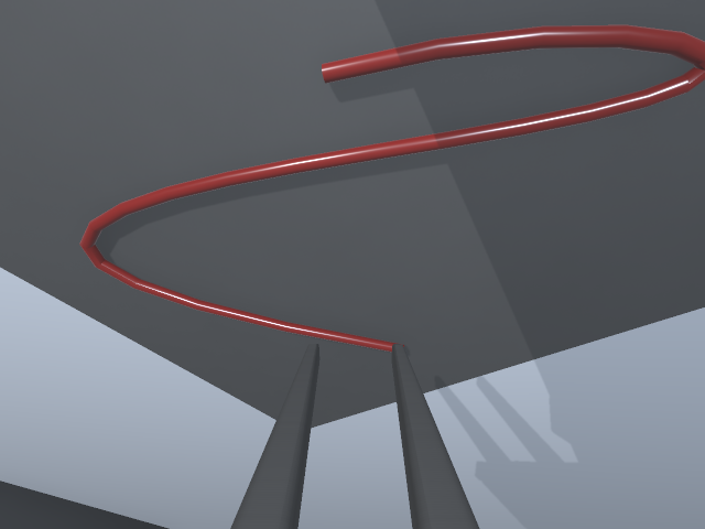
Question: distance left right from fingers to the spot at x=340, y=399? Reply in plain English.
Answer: Close to 1.2cm to the left.

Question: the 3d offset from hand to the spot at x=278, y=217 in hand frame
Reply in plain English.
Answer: Move the gripper 4.0cm to the left, 2.3cm up and 7.4cm forward.

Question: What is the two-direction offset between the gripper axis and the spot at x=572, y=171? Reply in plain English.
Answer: 9.5cm to the right and 5.0cm up should do it.

